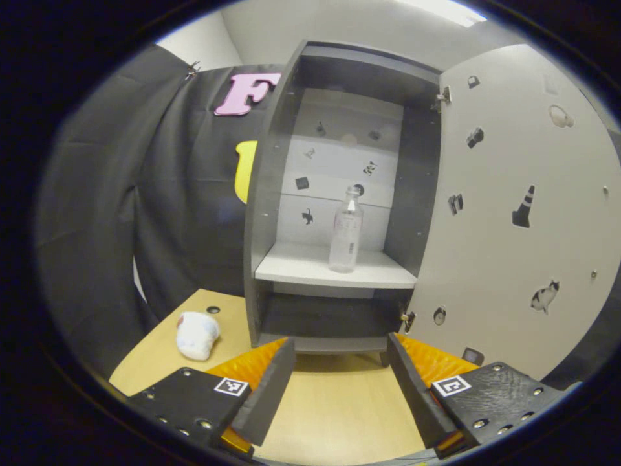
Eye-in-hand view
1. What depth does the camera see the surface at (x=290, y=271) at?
Somewhere near 17.7 inches.
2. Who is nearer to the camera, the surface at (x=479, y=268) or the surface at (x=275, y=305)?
Pretty sure it's the surface at (x=479, y=268).
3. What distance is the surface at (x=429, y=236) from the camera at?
15.9 inches.
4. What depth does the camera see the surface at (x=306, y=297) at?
Roughly 28.2 inches.
